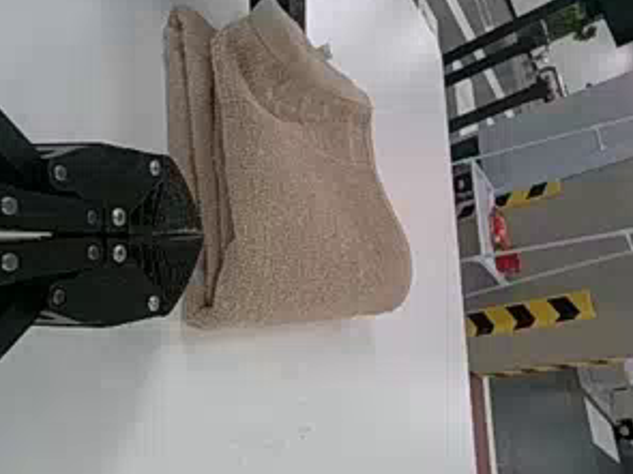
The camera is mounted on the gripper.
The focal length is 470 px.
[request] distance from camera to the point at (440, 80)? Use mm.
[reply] roughly 766 mm
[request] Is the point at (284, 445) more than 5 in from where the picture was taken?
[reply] yep
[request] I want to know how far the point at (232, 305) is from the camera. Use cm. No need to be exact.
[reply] roughly 25 cm
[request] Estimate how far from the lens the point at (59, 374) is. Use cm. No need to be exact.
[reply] roughly 20 cm
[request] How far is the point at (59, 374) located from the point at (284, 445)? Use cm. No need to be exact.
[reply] roughly 14 cm
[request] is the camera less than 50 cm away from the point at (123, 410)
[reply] yep
